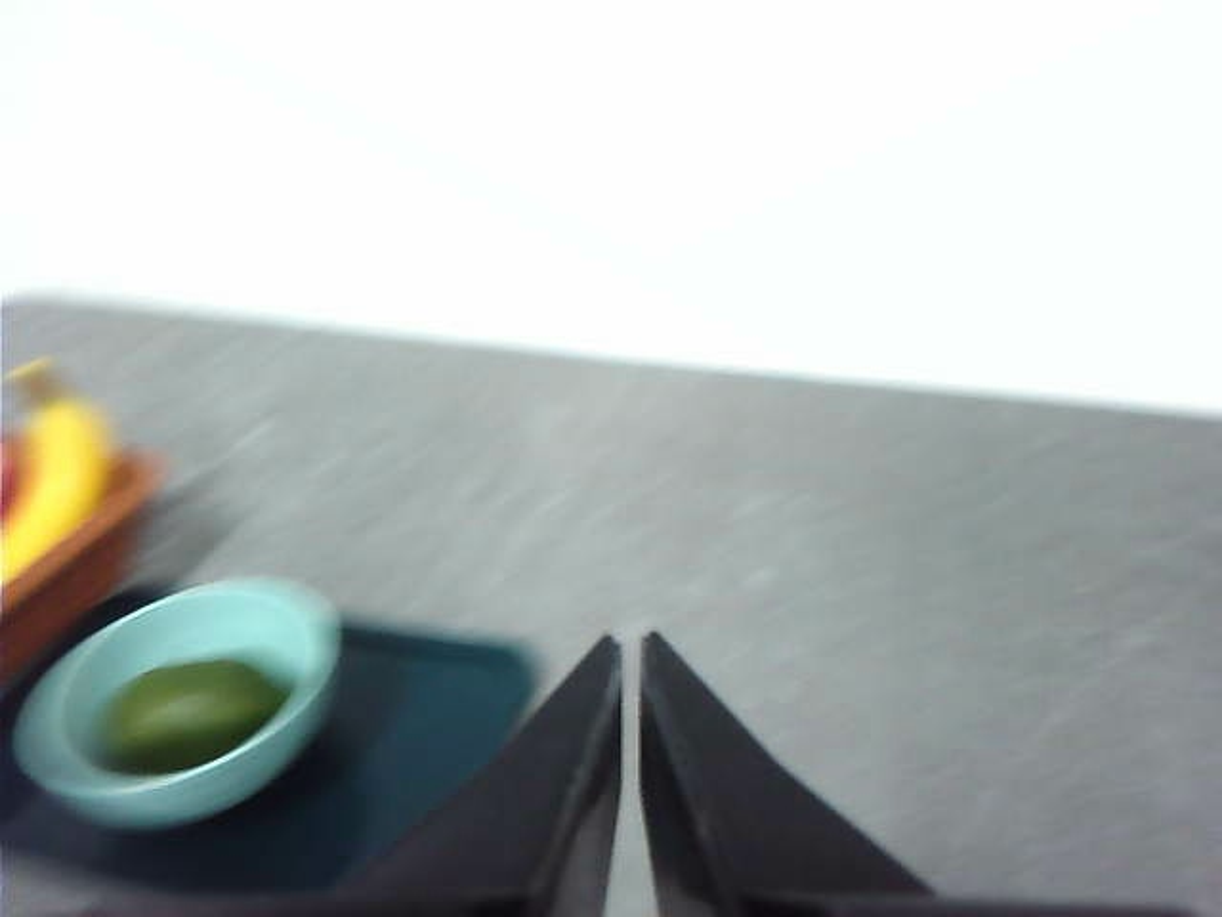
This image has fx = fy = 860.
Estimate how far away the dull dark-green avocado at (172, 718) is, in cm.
38.3
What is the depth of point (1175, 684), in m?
0.45
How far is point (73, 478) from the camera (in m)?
0.49
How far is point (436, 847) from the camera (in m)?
0.07
